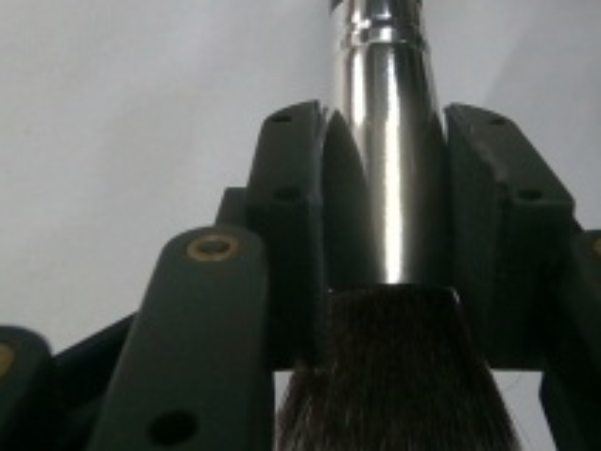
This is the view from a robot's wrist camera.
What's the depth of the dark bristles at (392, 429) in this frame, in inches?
around 3.0 inches

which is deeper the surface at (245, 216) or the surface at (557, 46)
the surface at (557, 46)

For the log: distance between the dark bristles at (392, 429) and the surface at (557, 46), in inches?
around 6.1 inches

